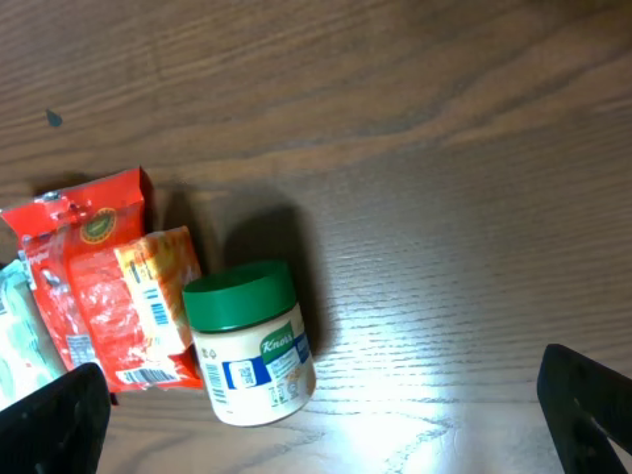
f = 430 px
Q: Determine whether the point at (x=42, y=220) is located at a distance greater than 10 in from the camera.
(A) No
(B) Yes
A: (B)
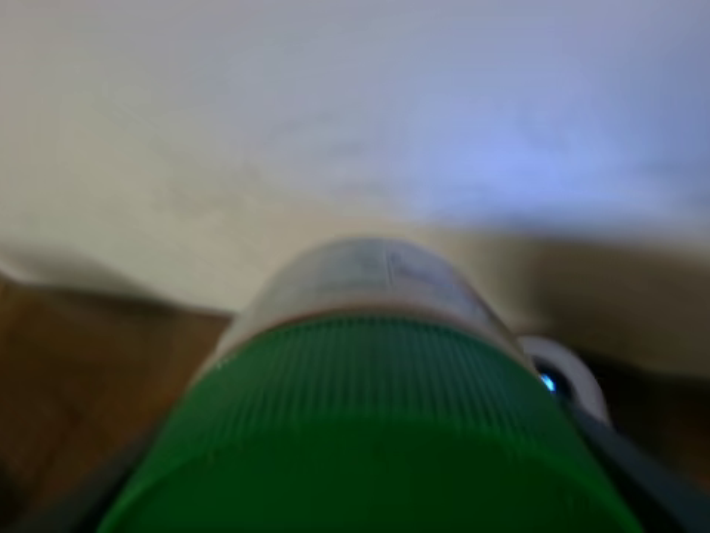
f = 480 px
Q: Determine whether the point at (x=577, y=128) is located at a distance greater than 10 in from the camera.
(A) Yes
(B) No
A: (B)
